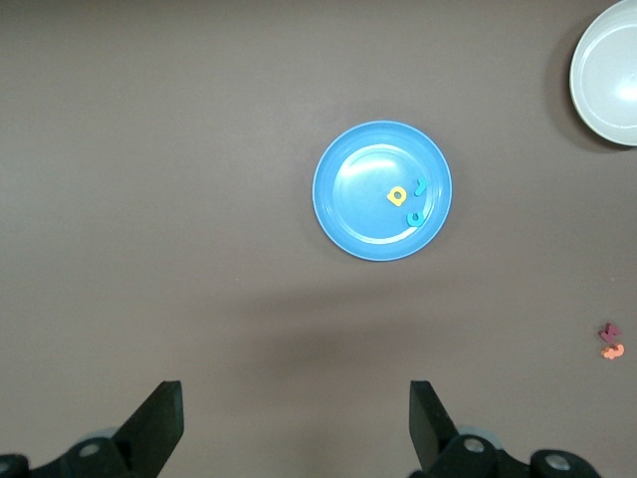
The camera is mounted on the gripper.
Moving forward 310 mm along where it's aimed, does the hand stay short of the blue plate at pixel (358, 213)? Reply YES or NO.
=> YES
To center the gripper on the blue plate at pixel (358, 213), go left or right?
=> The blue plate at pixel (358, 213)? right.
